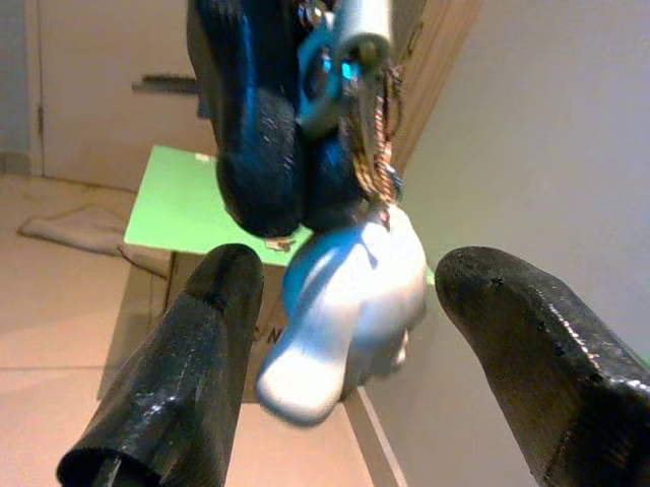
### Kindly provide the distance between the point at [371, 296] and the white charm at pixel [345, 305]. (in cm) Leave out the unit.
0.7

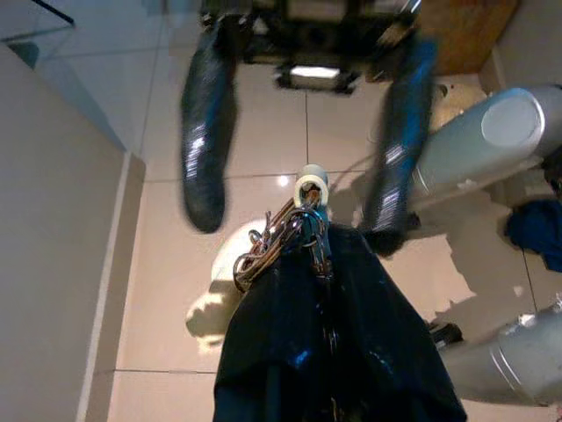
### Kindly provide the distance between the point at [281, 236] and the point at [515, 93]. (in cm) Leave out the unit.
36.2

